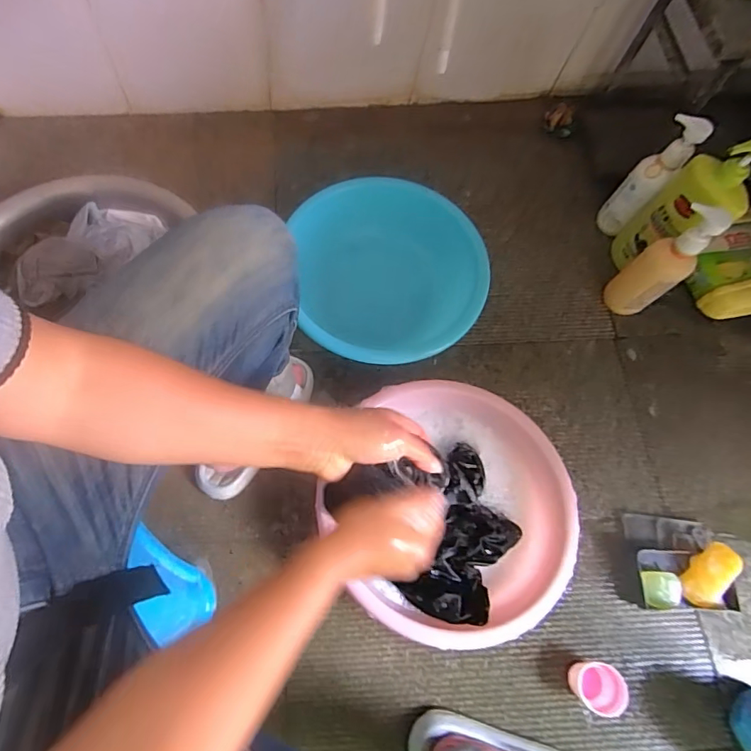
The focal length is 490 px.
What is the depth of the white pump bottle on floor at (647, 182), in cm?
84.6
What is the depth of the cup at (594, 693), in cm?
66.6
